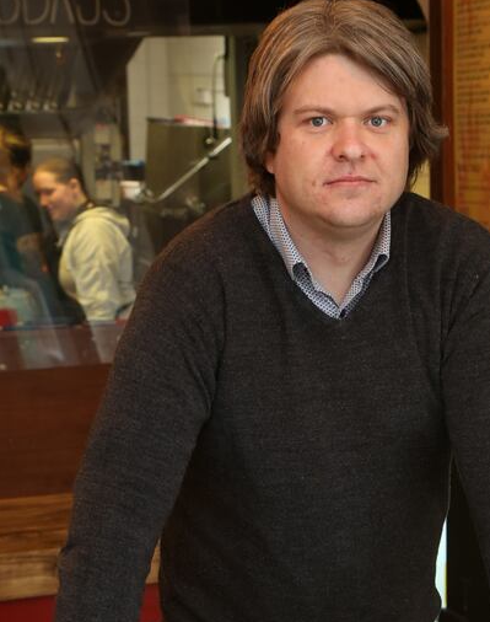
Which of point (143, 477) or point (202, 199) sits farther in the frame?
point (202, 199)

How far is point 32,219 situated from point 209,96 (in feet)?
2.49

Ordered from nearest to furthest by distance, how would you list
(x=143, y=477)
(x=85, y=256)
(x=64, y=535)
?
(x=143, y=477) → (x=64, y=535) → (x=85, y=256)

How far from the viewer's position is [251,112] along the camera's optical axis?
6.15 feet

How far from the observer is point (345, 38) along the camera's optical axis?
5.85 ft

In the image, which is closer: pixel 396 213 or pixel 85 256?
pixel 396 213

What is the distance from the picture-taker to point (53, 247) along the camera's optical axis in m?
5.00

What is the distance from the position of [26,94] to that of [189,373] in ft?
11.2

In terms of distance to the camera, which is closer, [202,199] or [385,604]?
[385,604]

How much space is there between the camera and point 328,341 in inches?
72.2

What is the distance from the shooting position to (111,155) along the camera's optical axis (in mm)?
5103

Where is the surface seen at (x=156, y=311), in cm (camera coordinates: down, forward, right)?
(0, 179, -11)

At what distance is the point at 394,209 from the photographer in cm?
198

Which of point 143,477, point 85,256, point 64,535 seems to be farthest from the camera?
point 85,256

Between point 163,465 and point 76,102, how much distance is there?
11.4 feet

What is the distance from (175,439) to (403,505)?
13.0 inches

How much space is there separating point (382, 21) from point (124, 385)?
546 mm

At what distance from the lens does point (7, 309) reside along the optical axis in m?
4.93

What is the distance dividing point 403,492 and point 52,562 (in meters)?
1.43

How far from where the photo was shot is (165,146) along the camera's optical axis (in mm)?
5153

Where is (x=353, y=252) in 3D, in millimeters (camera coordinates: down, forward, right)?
(-74, 1863, 137)

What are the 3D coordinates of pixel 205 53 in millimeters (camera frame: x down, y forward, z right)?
(-892, 5157, -135)

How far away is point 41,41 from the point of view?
197 inches
